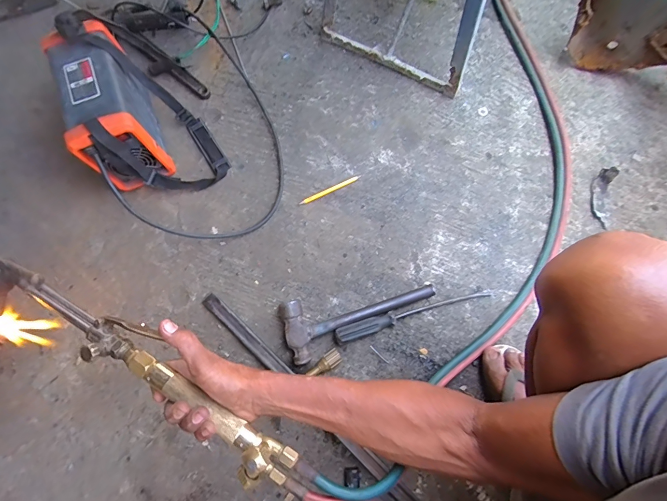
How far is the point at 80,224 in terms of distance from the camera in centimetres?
67.6

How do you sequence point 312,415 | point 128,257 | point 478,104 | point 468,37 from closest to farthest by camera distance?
point 312,415 < point 468,37 < point 128,257 < point 478,104

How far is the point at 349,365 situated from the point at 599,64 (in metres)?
0.83

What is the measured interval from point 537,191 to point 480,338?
307mm

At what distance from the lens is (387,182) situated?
0.69 m

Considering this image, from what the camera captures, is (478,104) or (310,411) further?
(478,104)

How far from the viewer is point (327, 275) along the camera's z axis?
648 millimetres

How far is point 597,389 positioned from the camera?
26.8cm

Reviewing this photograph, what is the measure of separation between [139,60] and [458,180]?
0.71m

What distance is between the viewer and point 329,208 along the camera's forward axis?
67.5 centimetres

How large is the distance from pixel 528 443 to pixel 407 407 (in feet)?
0.39

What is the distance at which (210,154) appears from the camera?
2.303 feet

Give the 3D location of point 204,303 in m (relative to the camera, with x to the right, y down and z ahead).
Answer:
(-0.229, 0.093, 0.630)

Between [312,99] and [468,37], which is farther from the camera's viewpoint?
[312,99]

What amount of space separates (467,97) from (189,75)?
57.7cm

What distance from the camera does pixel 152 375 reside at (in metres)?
0.42

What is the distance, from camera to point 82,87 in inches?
22.44

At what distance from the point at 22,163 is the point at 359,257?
0.70 m

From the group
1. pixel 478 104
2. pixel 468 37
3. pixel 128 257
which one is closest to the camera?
pixel 468 37

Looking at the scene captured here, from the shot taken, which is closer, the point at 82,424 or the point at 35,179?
the point at 82,424

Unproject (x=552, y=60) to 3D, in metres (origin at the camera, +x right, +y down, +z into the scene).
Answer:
(0.453, -0.394, 0.738)

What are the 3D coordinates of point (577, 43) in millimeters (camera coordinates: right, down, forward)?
(494, -418, 721)

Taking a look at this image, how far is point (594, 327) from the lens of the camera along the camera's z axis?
26.9 centimetres
